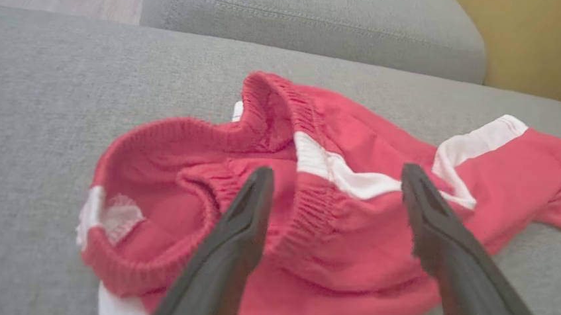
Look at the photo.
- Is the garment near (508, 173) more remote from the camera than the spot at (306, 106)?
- Yes.
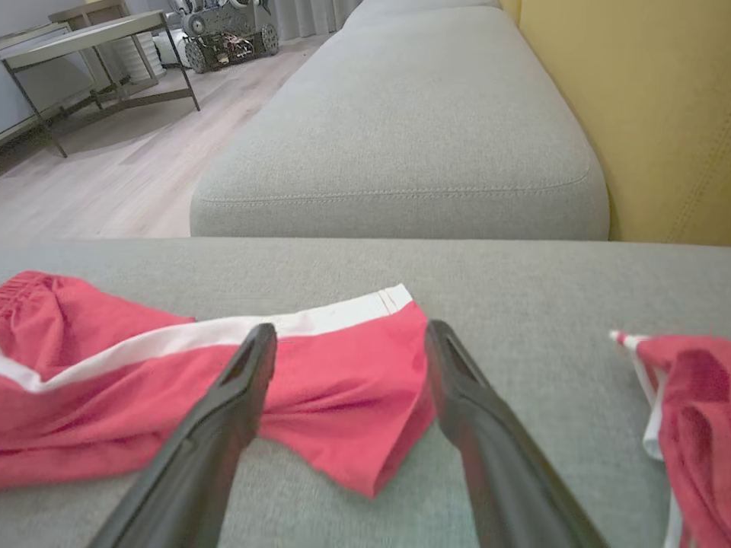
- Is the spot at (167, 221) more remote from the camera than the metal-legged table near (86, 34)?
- No.
